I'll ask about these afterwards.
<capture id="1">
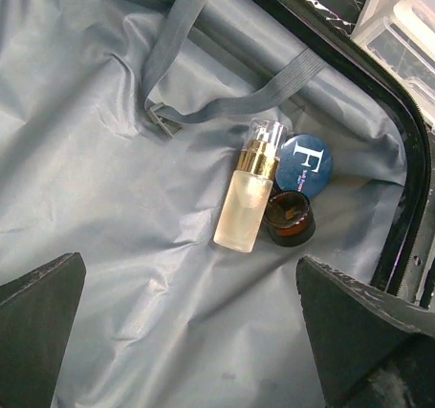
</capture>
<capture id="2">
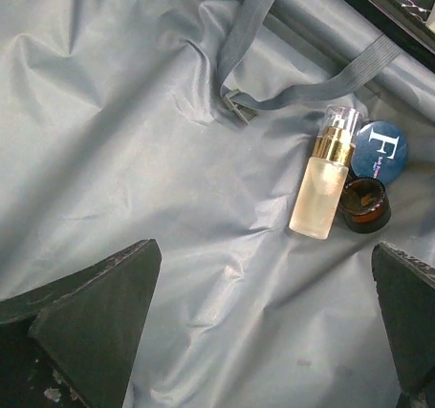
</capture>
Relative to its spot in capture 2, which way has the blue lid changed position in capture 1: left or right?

left

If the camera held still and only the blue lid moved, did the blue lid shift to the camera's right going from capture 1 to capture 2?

yes

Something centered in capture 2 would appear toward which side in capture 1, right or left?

left

